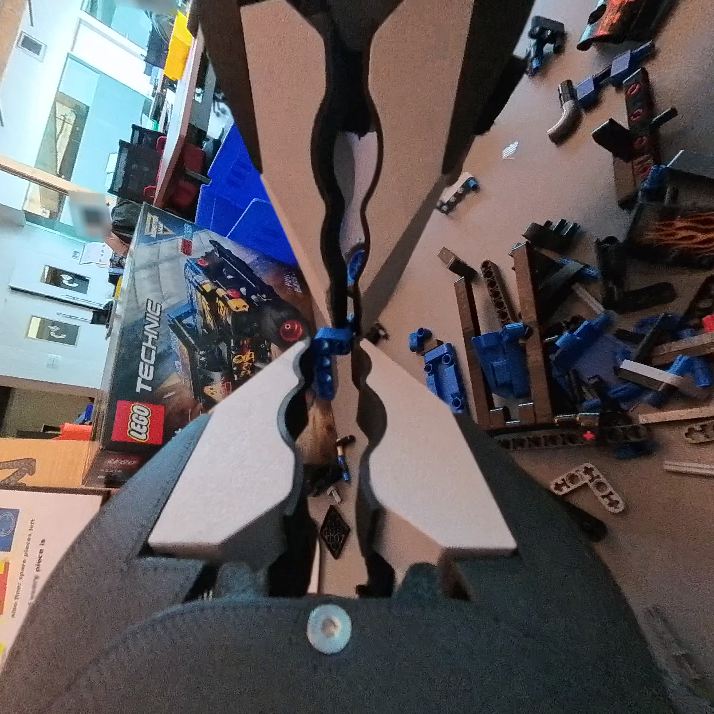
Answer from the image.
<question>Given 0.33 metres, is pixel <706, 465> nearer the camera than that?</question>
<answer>Yes.</answer>
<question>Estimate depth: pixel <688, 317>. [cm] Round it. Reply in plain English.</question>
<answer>In camera coordinates, pixel <688, 317> has a depth of 17 centimetres.</answer>
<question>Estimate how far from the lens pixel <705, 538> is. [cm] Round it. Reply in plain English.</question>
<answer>Pixel <705, 538> lies at roughly 14 centimetres from the camera.</answer>
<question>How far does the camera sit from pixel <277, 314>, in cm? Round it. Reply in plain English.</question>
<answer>In camera coordinates, pixel <277, 314> has a depth of 38 centimetres.</answer>
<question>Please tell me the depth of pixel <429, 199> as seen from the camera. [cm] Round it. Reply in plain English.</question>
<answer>Pixel <429, 199> sits 12 centimetres from the camera.</answer>
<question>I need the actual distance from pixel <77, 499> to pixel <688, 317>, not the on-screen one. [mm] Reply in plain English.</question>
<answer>The segment joining pixel <77, 499> and pixel <688, 317> has a length of 388 millimetres.</answer>
